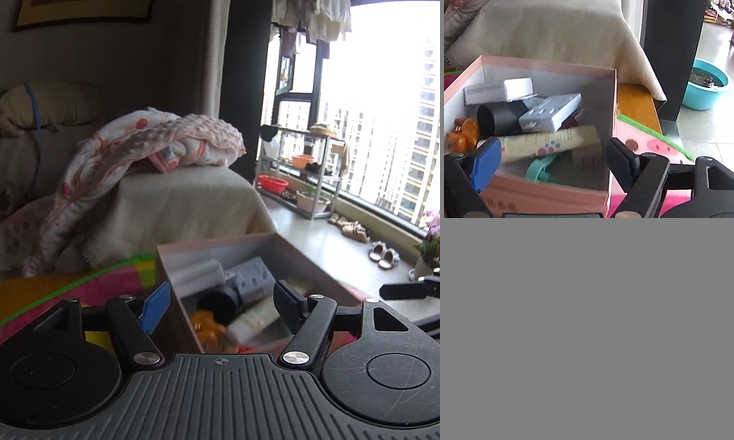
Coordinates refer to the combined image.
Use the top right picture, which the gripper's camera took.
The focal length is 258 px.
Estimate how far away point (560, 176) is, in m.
0.25
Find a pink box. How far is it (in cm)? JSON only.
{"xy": [549, 197], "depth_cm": 18.5}
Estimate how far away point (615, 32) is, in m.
0.40
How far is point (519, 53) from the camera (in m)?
0.46
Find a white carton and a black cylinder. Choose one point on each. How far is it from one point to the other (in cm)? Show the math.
White carton: at (499, 90), depth: about 30.7 cm
Black cylinder: at (497, 119), depth: about 28.1 cm
Offset across the image: about 3.2 cm
Depth offset = 30.7 - 28.1 = 2.6 cm
Distance = sqrt(offset across the image^2 + depth offset^2) = sqrt(3.2^2 + 2.6^2) = 4.1 cm
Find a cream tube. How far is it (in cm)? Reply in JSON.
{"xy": [549, 141], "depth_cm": 26.4}
